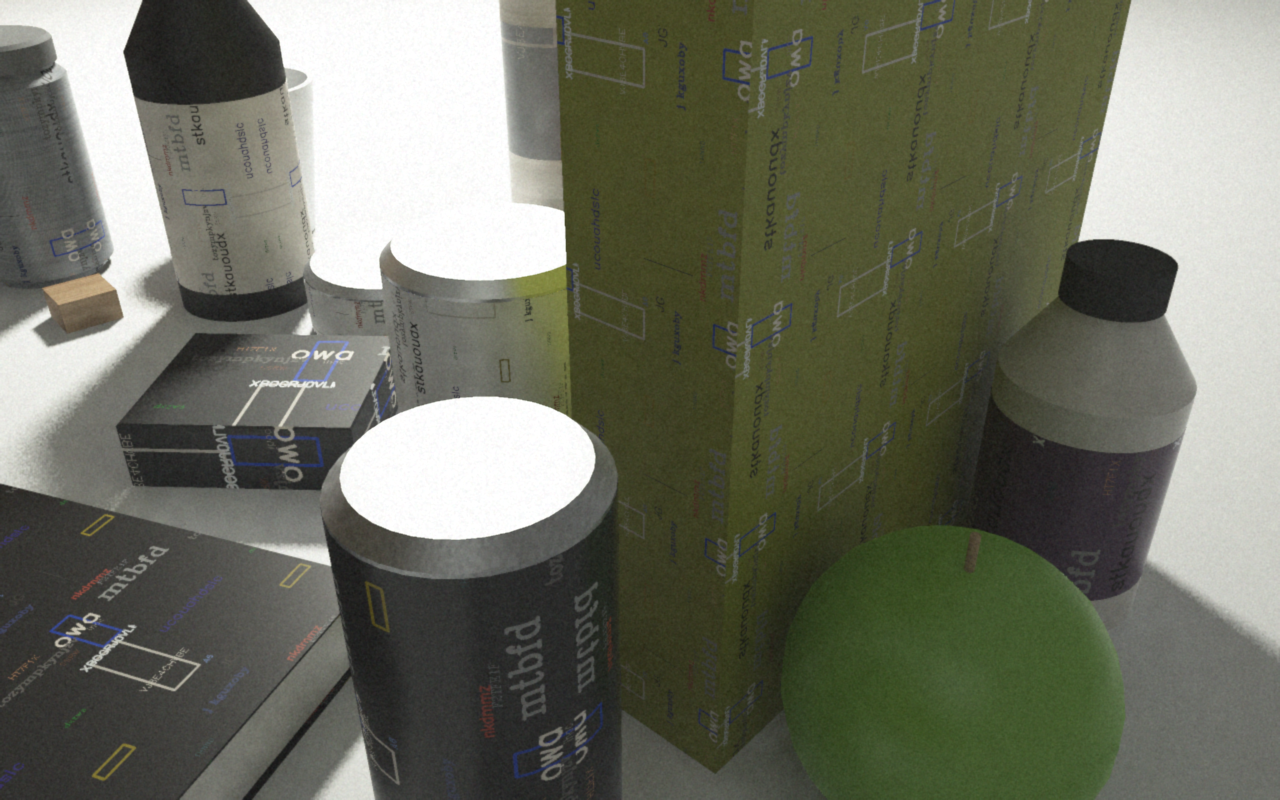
Q: farther from camera: the box at (257, 410) or the block at (83, 303)?
A: The block
Q: Going by depth from the camera, is point (710, 301) the nearer one relative to point (257, 698)? Write 1 for yes and 0 for no.
A: 1
Q: Next, the distance between the bottle at (1088, 423) and the block at (83, 303). (Unit: meters)
A: Approximately 0.461 m
Q: Determine the distance from point (451, 264) to point (710, 301). (Unit: meters)
A: Approximately 0.097 m
Q: Point (627, 503) — depth, in meters?
A: Approximately 0.278 m
Q: Range to point (451, 264), in meters?
A: Approximately 0.299 m
